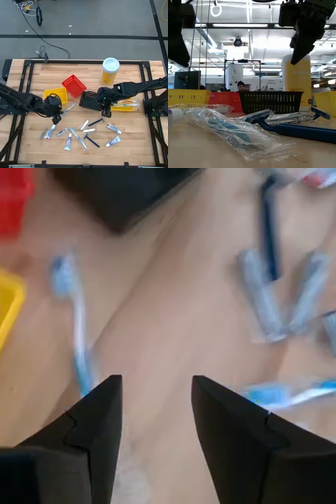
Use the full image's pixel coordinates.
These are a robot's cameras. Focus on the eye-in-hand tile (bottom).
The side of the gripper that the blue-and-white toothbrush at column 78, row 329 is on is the left.
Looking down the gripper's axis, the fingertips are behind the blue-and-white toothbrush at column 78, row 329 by 4.3 in.
